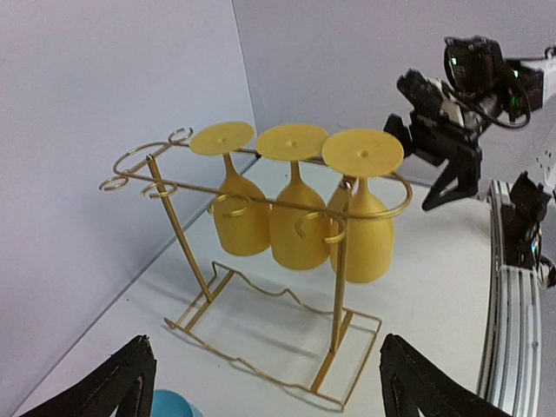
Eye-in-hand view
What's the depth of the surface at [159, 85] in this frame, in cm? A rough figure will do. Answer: approx. 60 cm
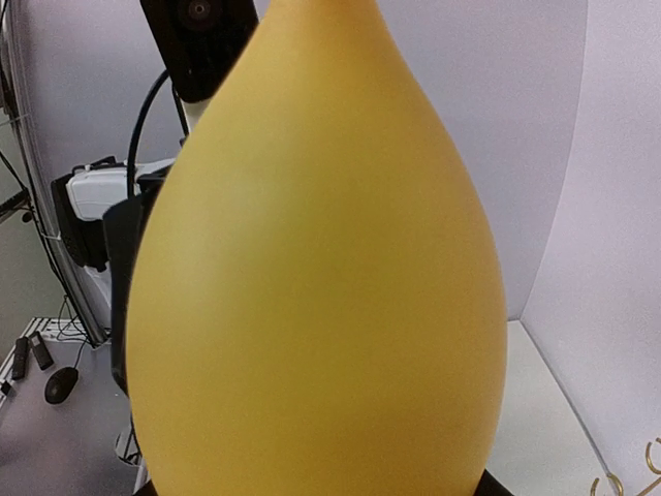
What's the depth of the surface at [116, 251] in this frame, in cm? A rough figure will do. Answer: approx. 9 cm
